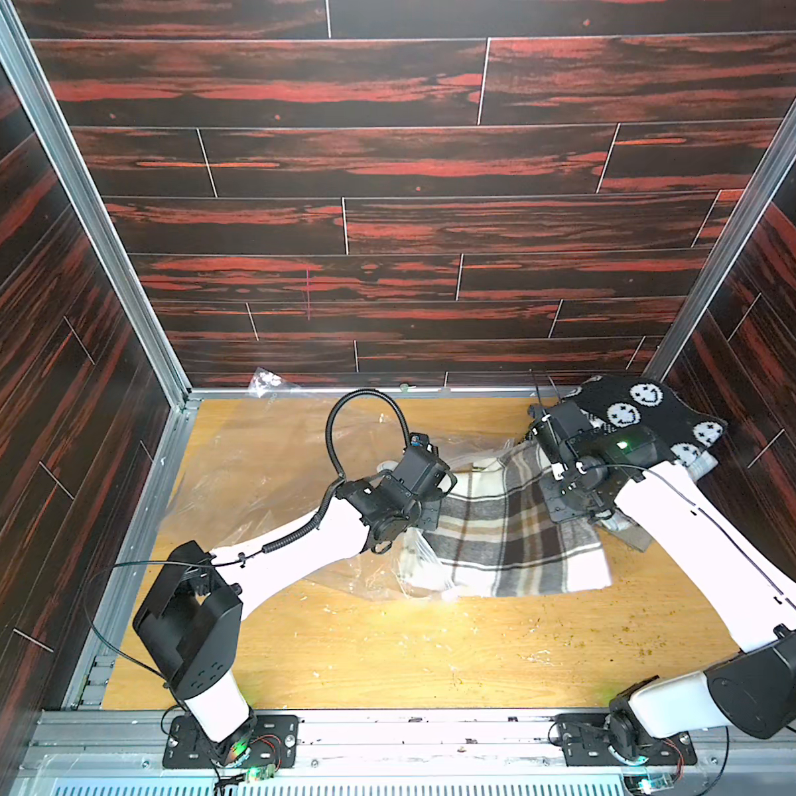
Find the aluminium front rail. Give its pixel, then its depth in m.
(337, 755), 0.744 m
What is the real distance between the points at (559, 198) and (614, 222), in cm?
12.4
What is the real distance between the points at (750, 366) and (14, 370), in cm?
123.7
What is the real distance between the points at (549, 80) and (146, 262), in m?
0.791
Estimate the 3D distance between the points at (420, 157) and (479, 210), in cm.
14.4
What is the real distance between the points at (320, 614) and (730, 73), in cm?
108.7
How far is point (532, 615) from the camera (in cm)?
87.9
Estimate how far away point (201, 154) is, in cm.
81.2
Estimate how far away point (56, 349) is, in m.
0.814
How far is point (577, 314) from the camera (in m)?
1.073
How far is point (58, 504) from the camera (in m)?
0.806
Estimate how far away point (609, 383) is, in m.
1.081
